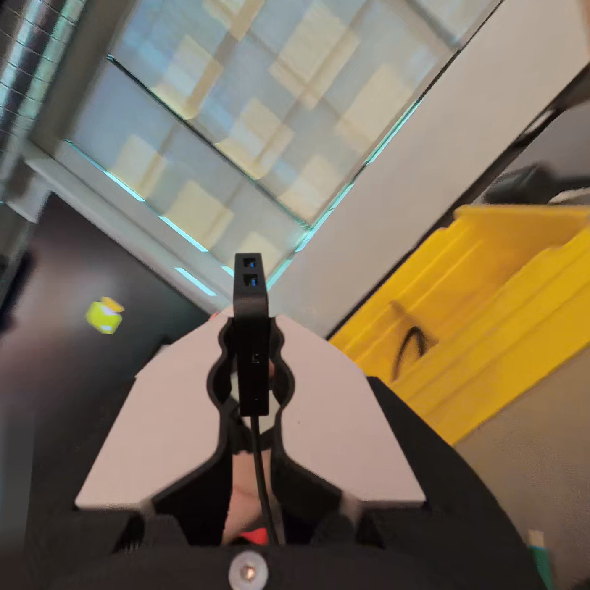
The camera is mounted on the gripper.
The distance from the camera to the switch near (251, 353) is 5.0 inches.
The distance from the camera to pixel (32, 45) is 77.2 inches.
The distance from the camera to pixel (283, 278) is 118.3 inches.
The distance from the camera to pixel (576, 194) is 19.2 inches.
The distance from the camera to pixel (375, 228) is 115.4 inches.
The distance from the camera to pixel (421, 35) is 107.7 inches.
